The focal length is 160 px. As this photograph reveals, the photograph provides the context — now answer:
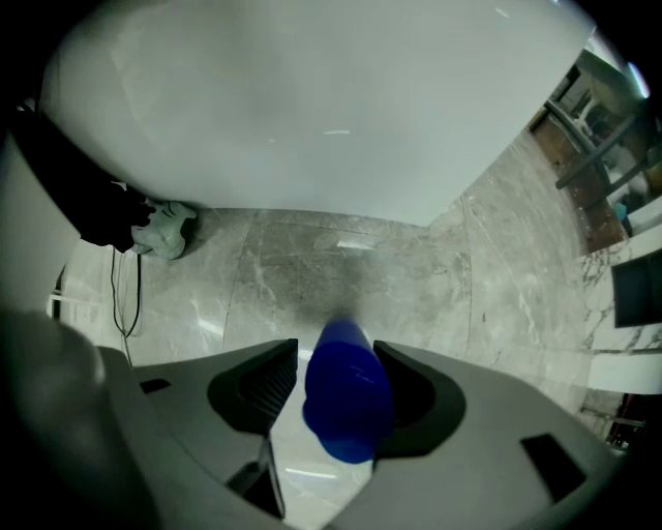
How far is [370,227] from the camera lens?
0.791ft

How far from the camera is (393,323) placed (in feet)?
0.676

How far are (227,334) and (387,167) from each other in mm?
322

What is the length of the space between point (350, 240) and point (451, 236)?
0.606 ft

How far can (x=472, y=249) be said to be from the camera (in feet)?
0.753

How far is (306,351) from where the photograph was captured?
19.8 cm

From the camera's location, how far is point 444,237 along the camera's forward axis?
0.773 feet

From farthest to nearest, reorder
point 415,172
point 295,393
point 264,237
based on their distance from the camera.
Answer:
point 264,237 > point 295,393 > point 415,172

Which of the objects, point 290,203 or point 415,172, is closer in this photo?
point 415,172

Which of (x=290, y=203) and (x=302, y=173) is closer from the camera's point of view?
(x=302, y=173)

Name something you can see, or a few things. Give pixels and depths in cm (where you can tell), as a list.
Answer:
- blue bottle [347,399]
- floor [435,270]: 22.3 cm
- bathtub [309,113]

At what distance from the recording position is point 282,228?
246 millimetres

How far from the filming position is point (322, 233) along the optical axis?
0.793 feet

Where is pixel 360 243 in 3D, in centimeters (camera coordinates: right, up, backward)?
(4.2, 3.0, -23.6)

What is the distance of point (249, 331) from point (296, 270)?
0.390 ft

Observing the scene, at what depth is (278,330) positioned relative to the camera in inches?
8.15

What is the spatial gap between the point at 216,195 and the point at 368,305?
1.026 feet

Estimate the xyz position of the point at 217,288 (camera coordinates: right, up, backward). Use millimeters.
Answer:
(-197, -43, -227)
